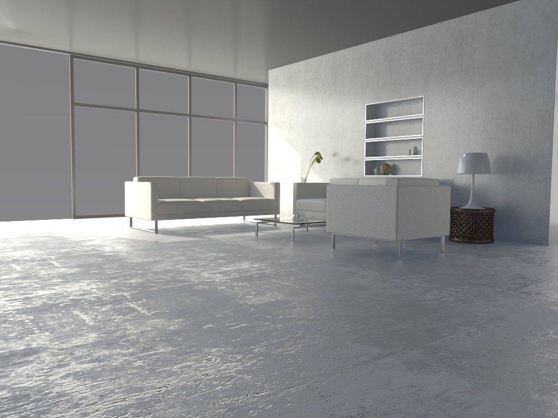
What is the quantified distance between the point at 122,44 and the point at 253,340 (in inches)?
236

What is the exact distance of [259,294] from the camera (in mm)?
2679

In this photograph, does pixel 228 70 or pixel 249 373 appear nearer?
pixel 249 373

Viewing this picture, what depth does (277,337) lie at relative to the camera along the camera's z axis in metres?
1.96

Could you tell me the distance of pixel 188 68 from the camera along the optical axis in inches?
324

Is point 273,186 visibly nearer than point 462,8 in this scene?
No

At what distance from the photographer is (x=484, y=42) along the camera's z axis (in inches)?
208

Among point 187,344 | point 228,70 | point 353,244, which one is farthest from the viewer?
point 228,70

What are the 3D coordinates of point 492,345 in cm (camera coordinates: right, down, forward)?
(83, 53, 189)

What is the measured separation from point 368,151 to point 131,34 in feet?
11.5

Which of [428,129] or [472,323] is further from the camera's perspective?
[428,129]

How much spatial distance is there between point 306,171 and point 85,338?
5924mm

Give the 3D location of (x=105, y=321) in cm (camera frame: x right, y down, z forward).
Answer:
(-77, 50, 215)

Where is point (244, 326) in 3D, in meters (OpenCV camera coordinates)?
(-0.15, 0.51, 2.10)

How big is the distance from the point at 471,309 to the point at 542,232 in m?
3.02

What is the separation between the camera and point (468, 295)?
106 inches

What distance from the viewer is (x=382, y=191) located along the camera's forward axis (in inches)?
153

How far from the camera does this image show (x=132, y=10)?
211 inches

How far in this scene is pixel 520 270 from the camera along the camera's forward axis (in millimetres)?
3478

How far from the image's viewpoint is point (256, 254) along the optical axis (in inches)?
160

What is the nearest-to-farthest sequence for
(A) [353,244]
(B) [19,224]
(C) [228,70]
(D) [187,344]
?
(D) [187,344] → (A) [353,244] → (B) [19,224] → (C) [228,70]

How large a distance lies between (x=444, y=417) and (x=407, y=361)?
40 cm

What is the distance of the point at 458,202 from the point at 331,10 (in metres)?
2.60
